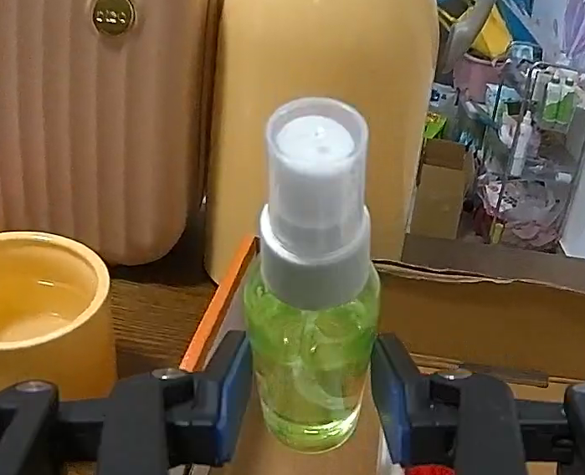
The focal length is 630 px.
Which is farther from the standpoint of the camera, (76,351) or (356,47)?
(356,47)

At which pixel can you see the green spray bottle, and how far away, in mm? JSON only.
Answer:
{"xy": [313, 346], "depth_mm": 122}

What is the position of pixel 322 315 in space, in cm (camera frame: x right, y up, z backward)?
(0.6, -1.5, -11.6)

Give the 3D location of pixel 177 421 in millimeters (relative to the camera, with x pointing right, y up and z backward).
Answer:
(-19, -30, -99)

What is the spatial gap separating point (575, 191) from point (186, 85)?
1.852 m

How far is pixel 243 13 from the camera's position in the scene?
1.108ft

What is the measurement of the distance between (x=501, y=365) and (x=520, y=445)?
0.300 metres

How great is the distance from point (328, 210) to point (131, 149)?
0.286m

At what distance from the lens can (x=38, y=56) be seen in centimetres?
33.7

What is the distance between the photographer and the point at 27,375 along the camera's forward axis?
0.238 meters

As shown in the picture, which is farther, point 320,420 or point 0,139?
point 0,139

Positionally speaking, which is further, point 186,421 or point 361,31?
point 361,31

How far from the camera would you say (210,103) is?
37.7cm

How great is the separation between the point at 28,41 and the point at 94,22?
4.5cm

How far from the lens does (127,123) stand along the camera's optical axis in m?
0.353

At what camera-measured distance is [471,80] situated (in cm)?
245.6

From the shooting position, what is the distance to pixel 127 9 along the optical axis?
321mm

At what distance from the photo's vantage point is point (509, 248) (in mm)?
502
